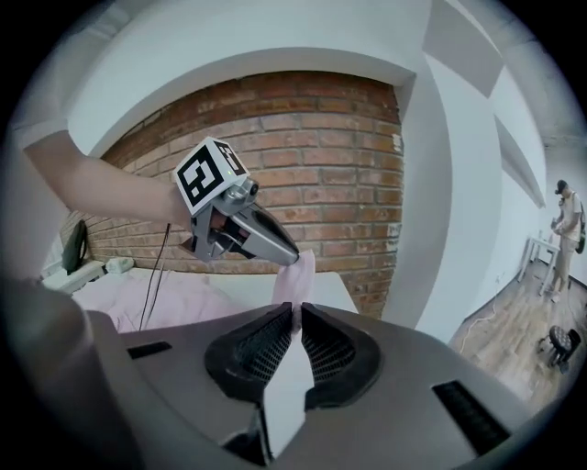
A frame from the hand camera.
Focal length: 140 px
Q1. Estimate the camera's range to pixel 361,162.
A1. 381 mm.

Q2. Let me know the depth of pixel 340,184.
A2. 402 mm.

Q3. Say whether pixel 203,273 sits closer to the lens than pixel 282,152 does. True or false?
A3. False.

